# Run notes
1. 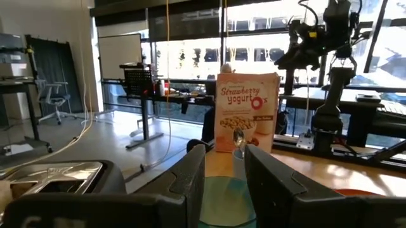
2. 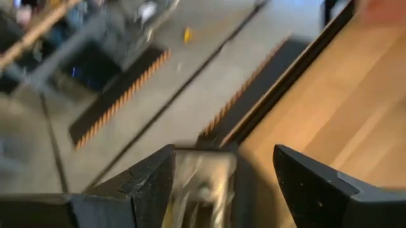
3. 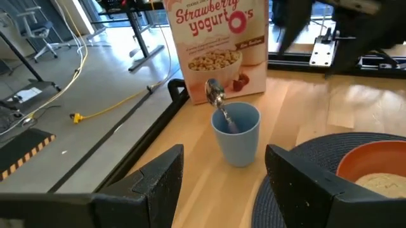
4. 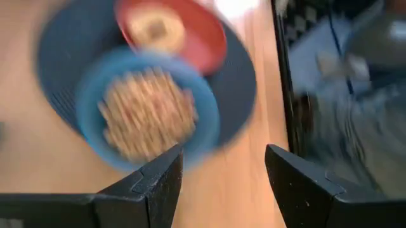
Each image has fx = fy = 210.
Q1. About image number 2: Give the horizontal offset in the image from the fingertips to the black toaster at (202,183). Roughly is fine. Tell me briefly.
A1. 13 mm to the left.

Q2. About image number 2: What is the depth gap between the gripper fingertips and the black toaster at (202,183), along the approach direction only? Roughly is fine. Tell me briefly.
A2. About 81 mm.

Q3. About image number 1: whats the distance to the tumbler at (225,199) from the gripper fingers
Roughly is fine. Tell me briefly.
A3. Around 170 mm, I'd say.

